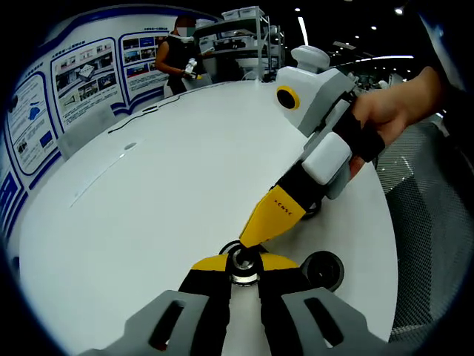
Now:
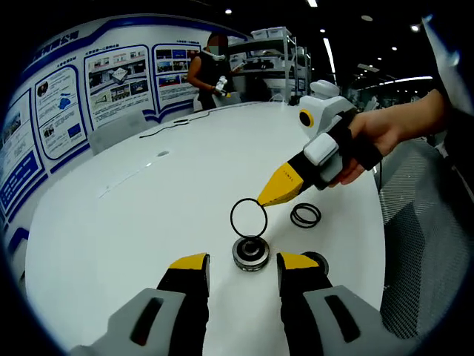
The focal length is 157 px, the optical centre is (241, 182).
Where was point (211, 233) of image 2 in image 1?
[191, 242]
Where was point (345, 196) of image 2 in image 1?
hidden
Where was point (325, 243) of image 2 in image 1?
[331, 238]
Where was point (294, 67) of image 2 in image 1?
[267, 45]
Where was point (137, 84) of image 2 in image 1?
[105, 78]
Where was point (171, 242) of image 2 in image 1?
[146, 259]
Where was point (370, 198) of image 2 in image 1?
[368, 177]
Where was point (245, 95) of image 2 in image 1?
[216, 76]
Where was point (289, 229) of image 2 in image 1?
hidden
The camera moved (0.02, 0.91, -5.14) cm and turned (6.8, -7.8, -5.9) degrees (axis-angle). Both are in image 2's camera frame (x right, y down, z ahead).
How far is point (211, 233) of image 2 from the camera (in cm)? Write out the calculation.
Same point in image 1: (191, 242)
Lens distortion: too large to triangulate
Estimated depth ≈ 20.9 cm
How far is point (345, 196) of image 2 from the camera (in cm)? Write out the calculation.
Same point in image 1: hidden, so can't triangulate
Estimated depth ≈ 25.1 cm
